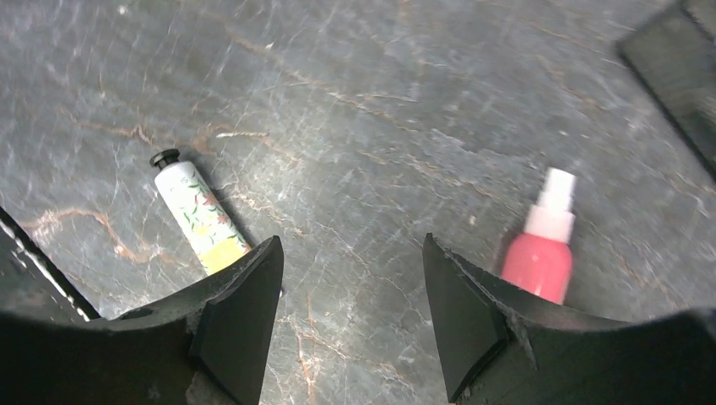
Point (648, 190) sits 212 mm from the camera.
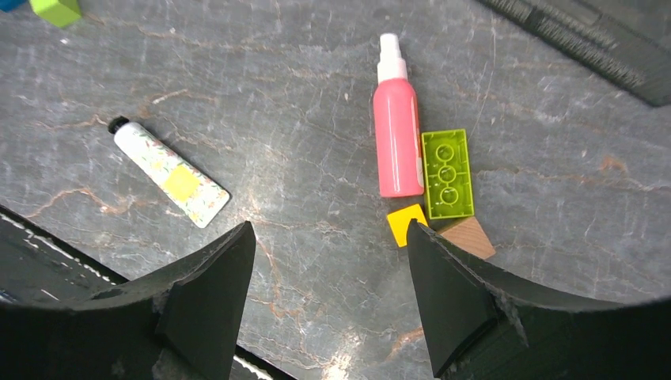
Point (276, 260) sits 282 mm from the camera.
